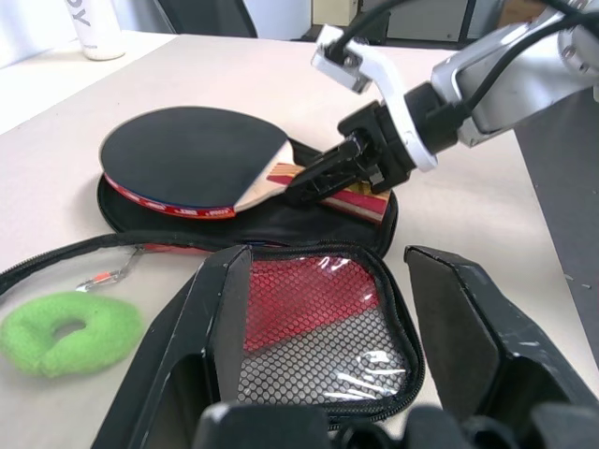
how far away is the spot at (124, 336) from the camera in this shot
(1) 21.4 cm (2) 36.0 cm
(1)
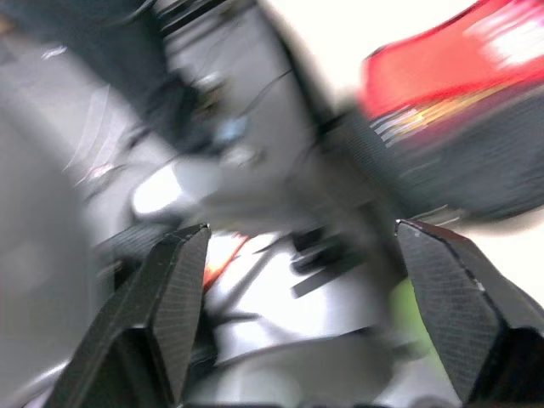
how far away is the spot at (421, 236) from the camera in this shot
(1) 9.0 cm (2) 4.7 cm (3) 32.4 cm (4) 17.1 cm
(1)
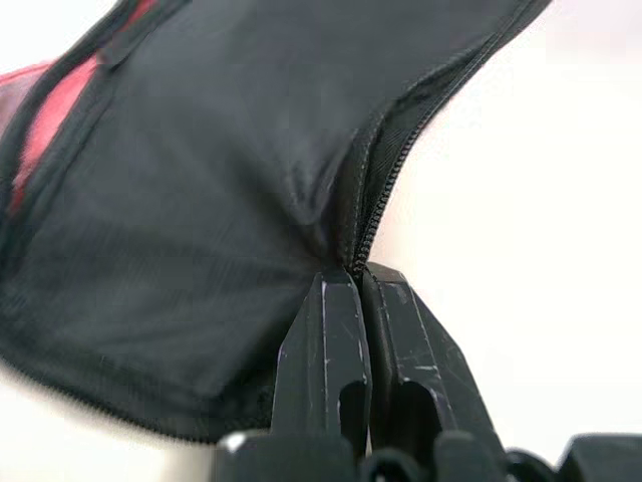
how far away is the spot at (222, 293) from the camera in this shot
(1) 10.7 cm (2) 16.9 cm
(1)
